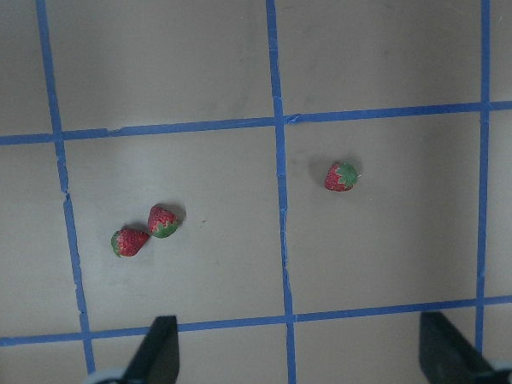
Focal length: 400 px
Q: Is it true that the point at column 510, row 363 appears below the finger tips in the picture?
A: yes
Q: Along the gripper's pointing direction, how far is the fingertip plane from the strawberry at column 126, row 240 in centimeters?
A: 26.5
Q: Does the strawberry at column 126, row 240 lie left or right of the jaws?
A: left
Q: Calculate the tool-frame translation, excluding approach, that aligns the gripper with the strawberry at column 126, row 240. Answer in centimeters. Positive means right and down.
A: -16.6, 3.6
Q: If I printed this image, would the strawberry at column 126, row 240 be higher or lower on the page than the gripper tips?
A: higher
